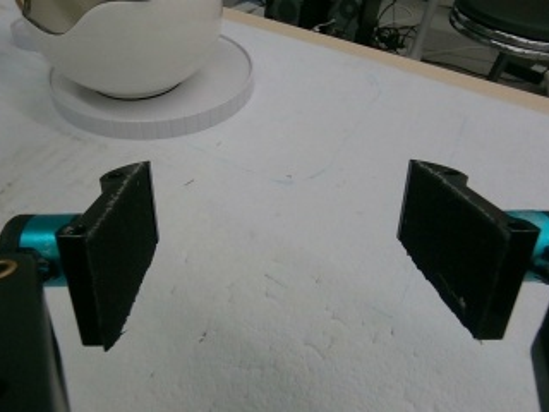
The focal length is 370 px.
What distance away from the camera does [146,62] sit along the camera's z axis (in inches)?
9.18

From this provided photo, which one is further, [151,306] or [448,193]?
[151,306]

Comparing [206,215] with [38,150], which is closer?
[206,215]

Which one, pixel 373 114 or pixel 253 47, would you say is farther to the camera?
pixel 253 47

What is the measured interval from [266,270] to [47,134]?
19.0 cm

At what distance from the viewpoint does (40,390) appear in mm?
44

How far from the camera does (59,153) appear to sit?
0.242 m

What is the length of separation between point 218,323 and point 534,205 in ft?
0.692

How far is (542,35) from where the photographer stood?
0.822 m

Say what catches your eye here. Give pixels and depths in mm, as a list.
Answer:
- bowl (129,43): 217 mm

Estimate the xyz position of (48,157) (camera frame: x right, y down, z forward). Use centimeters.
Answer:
(-15.2, -3.3, 24.0)

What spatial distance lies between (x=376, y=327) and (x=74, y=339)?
139mm

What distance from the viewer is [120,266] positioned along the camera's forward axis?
0.086 m

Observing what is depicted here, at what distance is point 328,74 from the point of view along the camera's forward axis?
344 millimetres

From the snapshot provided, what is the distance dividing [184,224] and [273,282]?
62mm

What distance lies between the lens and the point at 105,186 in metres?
0.092

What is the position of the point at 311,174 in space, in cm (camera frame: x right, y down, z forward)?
(2.4, -2.1, 24.8)

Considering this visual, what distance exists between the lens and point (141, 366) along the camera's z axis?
0.511 feet
